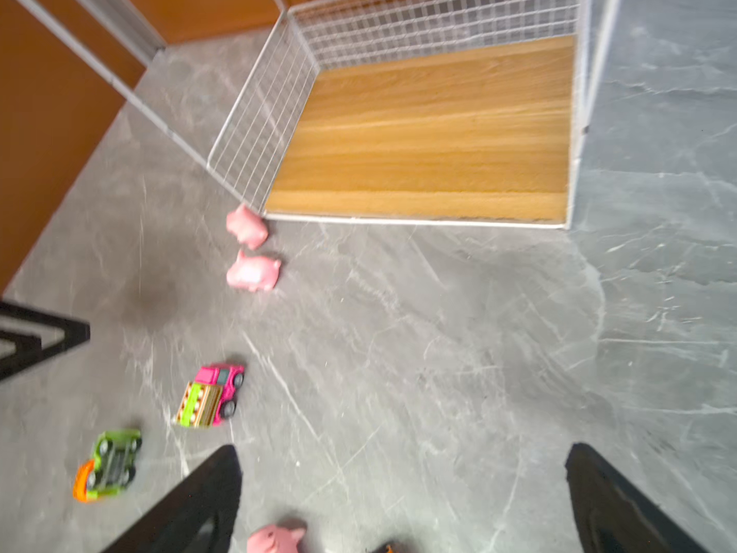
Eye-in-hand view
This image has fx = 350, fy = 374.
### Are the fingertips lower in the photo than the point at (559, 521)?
no

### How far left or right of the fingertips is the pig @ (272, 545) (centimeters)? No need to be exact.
left 8 cm

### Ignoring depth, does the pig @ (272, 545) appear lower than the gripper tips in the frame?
yes

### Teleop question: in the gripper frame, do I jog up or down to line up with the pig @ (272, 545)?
down

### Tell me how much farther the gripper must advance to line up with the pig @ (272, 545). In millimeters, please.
roughly 61 mm

